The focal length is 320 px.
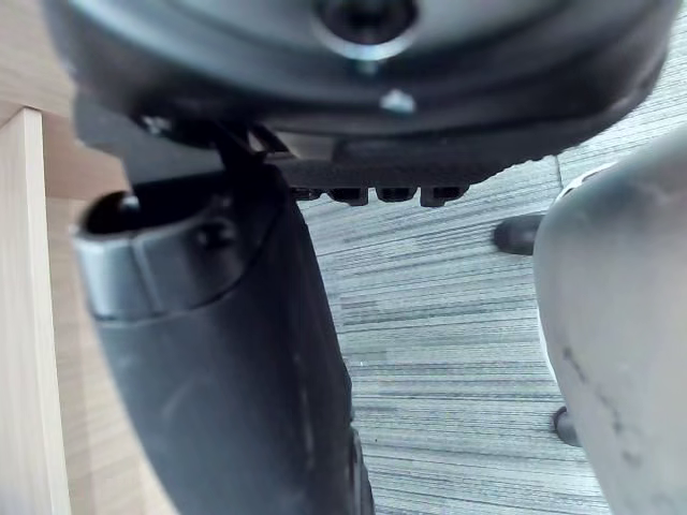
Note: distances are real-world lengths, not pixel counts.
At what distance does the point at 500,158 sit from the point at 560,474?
0.691m

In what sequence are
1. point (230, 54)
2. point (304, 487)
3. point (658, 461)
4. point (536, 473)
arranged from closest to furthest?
point (230, 54) → point (304, 487) → point (658, 461) → point (536, 473)

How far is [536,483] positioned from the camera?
56.1cm

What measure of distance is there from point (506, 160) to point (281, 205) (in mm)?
46

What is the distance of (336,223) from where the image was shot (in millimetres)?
752

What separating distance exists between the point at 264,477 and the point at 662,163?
0.482 feet

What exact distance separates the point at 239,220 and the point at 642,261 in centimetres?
12.8

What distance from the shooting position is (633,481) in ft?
0.363

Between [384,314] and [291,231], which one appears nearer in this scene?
[291,231]

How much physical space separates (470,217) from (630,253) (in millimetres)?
514

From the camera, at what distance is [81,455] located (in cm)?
43.3

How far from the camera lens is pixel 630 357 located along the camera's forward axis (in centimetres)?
11.1

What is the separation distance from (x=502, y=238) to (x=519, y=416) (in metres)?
0.314

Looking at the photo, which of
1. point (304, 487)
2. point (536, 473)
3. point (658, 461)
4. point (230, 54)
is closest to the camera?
point (230, 54)

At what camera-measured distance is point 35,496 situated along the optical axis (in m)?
0.350

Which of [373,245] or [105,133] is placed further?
[373,245]

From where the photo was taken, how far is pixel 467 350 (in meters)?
0.612

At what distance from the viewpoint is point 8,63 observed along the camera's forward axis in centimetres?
31.2

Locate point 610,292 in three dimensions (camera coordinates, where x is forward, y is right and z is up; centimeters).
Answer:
(11.7, 9.4, -1.1)

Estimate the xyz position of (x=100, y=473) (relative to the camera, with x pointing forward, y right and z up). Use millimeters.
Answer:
(449, -349, -296)

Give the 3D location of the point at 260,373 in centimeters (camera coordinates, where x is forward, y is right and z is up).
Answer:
(5.5, -1.5, -1.9)

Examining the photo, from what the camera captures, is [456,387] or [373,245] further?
[373,245]

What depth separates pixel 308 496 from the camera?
6.4 cm
